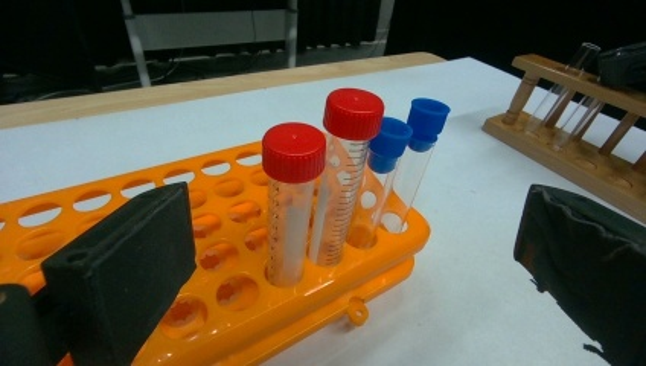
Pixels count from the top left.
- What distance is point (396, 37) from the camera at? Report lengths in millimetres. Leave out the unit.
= 1463
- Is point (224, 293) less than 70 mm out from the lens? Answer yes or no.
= no
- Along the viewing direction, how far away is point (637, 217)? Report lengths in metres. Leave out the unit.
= 0.284
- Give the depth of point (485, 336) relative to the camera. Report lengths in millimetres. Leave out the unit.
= 189
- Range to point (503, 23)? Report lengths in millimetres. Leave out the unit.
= 1017
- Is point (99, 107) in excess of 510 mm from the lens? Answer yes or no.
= no
